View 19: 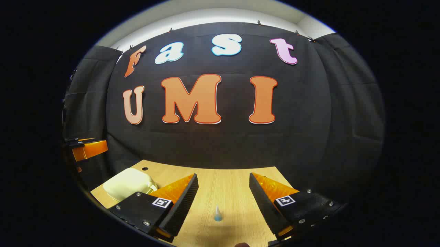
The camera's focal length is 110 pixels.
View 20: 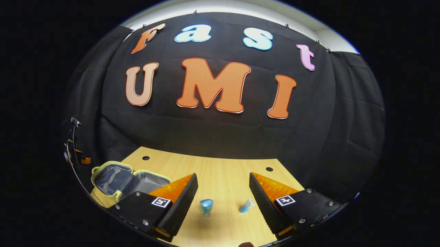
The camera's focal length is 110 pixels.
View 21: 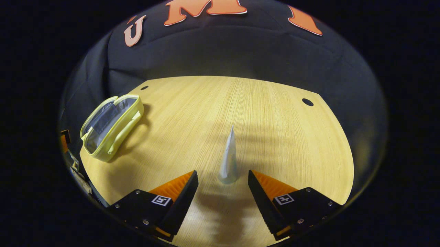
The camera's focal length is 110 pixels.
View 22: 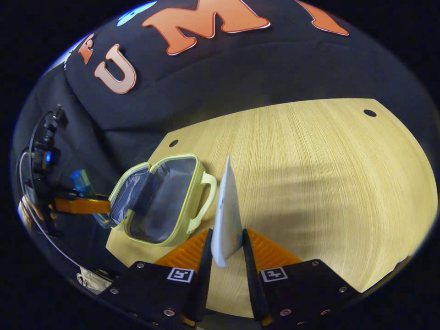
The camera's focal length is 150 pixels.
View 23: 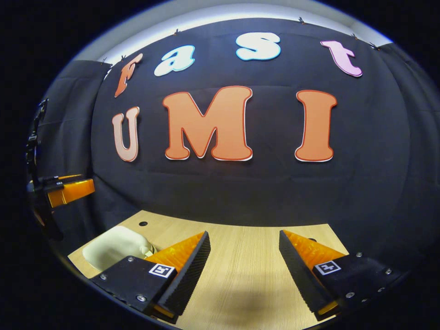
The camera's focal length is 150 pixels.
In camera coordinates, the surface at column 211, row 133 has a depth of fifty-five centimetres.
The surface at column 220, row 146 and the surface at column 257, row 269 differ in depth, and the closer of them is the surface at column 257, row 269.
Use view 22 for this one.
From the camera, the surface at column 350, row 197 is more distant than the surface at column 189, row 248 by eleven centimetres.
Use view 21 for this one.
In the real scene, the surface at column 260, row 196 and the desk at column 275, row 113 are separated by twenty-seven centimetres, point to point.
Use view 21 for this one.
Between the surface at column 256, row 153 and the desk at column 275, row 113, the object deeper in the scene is the desk at column 275, row 113.
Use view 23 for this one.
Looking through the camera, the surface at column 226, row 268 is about thirty-nine centimetres away.
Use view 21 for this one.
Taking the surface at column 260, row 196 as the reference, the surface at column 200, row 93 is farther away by thirty-one centimetres.
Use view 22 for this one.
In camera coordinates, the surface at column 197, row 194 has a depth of thirty-five centimetres.
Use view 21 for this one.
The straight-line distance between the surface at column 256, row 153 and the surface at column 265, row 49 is forty-five centimetres.
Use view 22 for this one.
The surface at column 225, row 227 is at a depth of eleven centimetres.
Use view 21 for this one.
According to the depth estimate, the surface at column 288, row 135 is twenty-four centimetres from the camera.
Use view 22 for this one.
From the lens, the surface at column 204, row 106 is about sixty-three centimetres away.
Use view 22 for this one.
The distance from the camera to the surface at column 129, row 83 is fifty centimetres.
